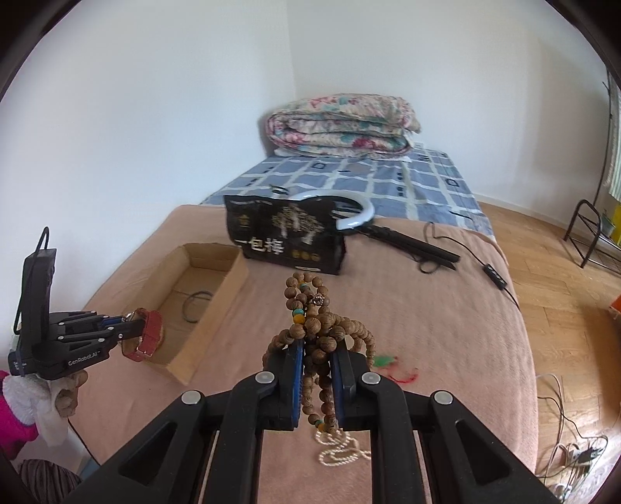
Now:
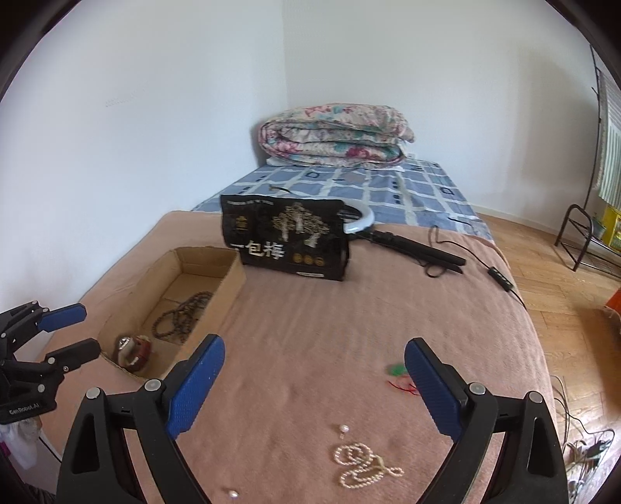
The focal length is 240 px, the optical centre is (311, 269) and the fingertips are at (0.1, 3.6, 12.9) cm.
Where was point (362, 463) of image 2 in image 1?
[339, 444]
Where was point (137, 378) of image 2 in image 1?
[151, 364]
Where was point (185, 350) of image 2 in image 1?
[192, 338]
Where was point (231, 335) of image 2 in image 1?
[234, 324]
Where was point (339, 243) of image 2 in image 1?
[333, 240]
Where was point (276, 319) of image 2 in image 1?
[273, 311]
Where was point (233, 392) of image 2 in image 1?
[232, 375]
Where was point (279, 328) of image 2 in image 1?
[276, 319]
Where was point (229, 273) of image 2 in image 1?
[233, 269]
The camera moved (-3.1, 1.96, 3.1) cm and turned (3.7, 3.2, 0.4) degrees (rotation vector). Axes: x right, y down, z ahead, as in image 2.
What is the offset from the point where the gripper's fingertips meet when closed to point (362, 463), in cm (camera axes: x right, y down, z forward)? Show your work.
Same point in image 1: (339, 444)
Lens distortion: too large to triangulate
Depth by eye ~ 18.5 cm
Right of the camera ~ 5.3 cm
Down from the camera ~ 20.4 cm
From the fingertips = (right, down, depth) - fingertips = (5.3, 20.4, 18.5) - (0.1, 3.6, 12.9) = (5.2, 16.8, 5.6) cm
Between the fingers? no
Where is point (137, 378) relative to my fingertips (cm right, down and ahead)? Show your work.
Same point in image 1: (151, 364)
Lens distortion: too large to triangulate
Depth by eye ~ 20.5 cm
Right of the camera ~ -20.5 cm
Down from the camera ~ 12.9 cm
From the fingertips = (right, down, depth) - fingertips = (-20.5, 12.9, 20.5) - (0.1, 3.6, 12.9) = (-20.6, 9.3, 7.6) cm
Between the fingers? no
